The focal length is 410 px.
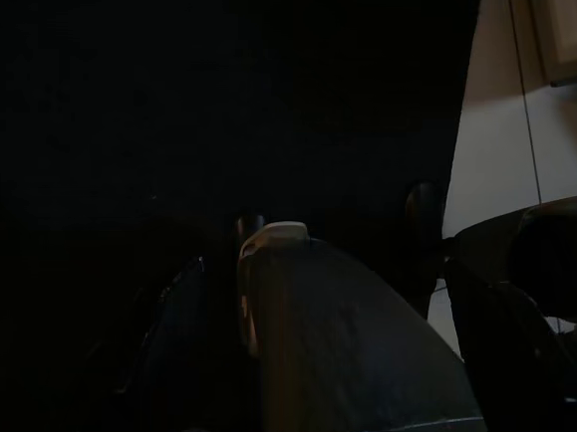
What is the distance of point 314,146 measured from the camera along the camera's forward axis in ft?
1.97

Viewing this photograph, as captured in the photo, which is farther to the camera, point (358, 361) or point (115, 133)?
point (115, 133)

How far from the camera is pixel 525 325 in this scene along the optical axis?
7.6cm

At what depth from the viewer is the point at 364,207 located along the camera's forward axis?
627 millimetres

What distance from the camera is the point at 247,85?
578mm

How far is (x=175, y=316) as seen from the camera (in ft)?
0.29

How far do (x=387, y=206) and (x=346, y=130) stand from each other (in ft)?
0.45

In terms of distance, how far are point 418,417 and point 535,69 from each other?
75.1 centimetres

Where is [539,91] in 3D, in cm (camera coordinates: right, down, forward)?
(43.2, -21.5, 67.6)

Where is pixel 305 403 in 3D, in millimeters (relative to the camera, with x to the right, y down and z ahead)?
(5, 56, 119)

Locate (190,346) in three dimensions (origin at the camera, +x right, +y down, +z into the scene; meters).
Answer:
(-0.024, 0.032, 0.097)

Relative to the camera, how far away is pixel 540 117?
681 mm

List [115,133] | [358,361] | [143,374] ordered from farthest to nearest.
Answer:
[115,133] > [358,361] > [143,374]

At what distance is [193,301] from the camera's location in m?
0.10

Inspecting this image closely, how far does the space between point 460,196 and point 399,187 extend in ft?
0.34

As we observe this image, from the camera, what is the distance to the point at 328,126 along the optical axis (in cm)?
60.3

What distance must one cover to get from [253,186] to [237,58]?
0.18 meters

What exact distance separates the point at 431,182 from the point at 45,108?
575 mm

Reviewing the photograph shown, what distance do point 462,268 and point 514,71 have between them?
70.8cm

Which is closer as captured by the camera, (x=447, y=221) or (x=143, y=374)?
(x=143, y=374)

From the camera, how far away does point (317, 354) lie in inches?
5.23

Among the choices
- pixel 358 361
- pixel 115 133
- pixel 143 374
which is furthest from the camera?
pixel 115 133

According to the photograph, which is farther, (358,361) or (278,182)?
(278,182)
